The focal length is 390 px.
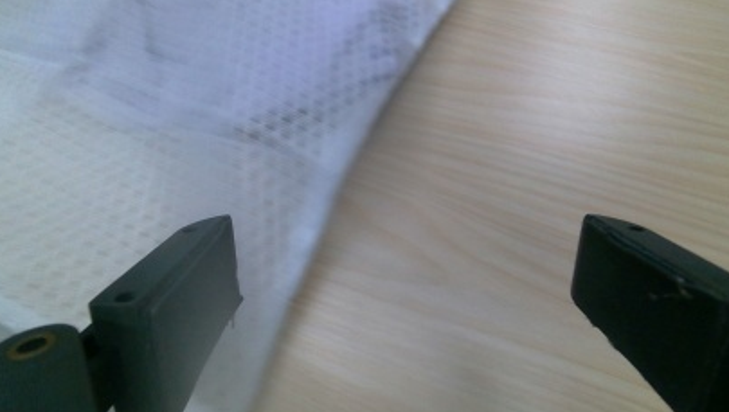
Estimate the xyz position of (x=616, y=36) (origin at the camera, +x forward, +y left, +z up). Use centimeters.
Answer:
(23.3, -15.2, 10.2)

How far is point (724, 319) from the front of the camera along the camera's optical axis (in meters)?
0.059

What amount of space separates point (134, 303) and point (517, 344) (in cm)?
13.1

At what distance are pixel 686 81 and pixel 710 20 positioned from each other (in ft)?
0.199

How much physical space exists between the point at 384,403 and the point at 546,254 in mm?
89

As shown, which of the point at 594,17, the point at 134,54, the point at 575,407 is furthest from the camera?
the point at 594,17

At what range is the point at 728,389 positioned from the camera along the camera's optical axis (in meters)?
0.062

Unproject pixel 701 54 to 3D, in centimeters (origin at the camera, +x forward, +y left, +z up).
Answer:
(22.3, -19.4, 8.7)

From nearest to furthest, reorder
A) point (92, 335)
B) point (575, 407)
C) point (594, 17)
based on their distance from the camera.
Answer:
point (92, 335), point (575, 407), point (594, 17)

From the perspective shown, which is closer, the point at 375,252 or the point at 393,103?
the point at 375,252

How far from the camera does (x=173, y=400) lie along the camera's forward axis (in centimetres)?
6.7

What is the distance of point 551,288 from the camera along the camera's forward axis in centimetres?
15.5

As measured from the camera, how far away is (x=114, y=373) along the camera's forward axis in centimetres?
6.1

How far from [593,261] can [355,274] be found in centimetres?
9.3

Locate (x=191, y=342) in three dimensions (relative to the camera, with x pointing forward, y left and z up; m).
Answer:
(0.074, 0.033, -0.026)

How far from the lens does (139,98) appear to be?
184 mm

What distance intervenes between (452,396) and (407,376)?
0.017 m

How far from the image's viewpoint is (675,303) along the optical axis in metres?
0.068

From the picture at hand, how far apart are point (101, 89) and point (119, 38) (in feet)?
0.090

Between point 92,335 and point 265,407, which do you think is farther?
point 265,407

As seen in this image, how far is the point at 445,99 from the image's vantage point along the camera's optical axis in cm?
20.8

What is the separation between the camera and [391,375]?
143 mm

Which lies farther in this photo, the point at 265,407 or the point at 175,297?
the point at 265,407
